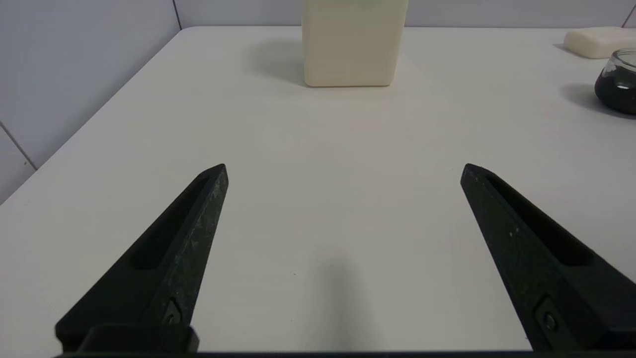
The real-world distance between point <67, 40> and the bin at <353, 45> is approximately 29 centimetres.
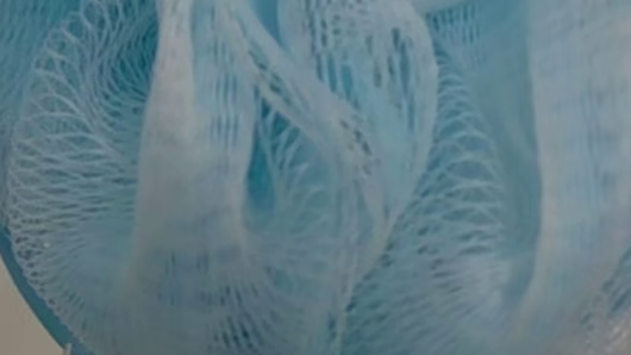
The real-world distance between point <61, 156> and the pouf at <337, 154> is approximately 3 centimetres.
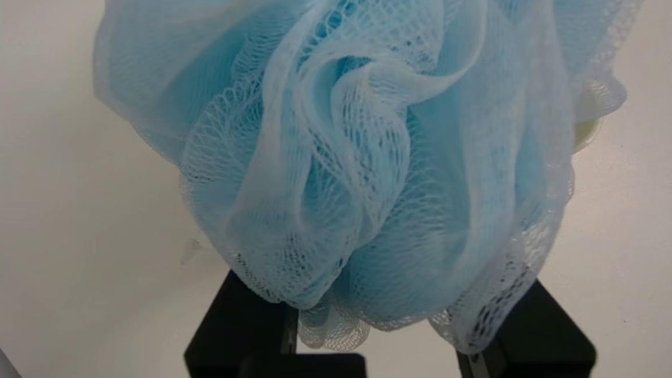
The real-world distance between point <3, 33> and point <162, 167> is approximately 14 centimetres.
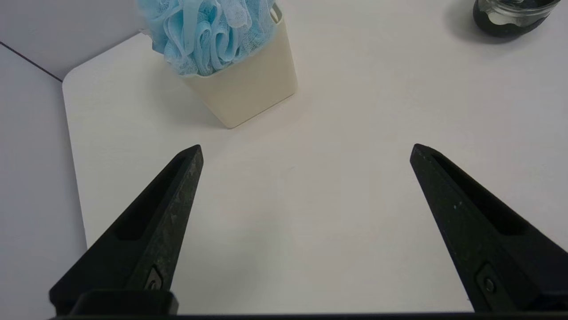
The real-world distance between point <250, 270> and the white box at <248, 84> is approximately 21 centimetres.
